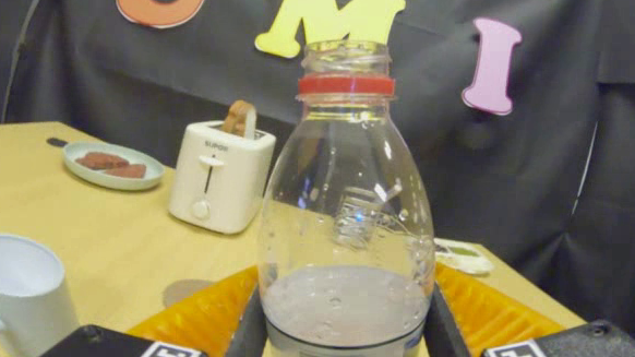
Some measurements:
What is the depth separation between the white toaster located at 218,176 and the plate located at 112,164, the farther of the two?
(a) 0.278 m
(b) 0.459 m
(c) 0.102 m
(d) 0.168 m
(c)
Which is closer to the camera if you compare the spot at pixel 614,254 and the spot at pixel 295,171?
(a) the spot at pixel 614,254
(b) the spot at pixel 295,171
(b)
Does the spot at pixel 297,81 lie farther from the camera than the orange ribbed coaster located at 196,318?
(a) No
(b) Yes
(b)
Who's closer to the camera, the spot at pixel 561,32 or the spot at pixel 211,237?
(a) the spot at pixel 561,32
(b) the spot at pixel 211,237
(b)
